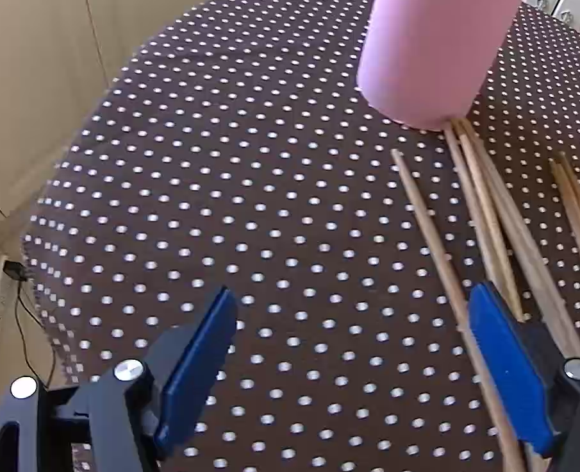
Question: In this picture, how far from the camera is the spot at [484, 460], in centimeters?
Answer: Its depth is about 13.5 cm.

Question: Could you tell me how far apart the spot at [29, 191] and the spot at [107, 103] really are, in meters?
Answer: ~0.853 m

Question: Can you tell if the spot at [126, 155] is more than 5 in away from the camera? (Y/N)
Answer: Y.

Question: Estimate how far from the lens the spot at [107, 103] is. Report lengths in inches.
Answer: 8.6 in, roughly.

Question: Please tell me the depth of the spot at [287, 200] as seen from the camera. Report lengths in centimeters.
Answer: Approximately 19.5 cm.

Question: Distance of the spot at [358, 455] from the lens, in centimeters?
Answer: 13.9 cm from the camera.

